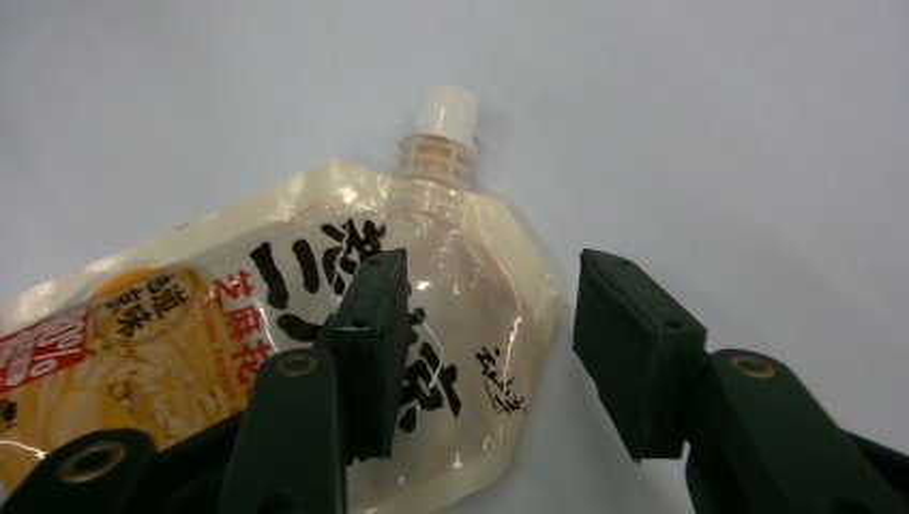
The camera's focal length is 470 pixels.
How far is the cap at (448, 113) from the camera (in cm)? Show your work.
Real span ≈ 1.5 cm
Edge pixels: (422, 105), (475, 122)
Span in the image = √((475 − 422)² + (122 − 105)²) = 56 px
Depth = focal length × real span / span in the image = 470 × 1.5 / 56 = 12.6 cm
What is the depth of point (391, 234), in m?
0.124
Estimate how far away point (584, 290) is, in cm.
8.9
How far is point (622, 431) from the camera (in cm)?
7.8
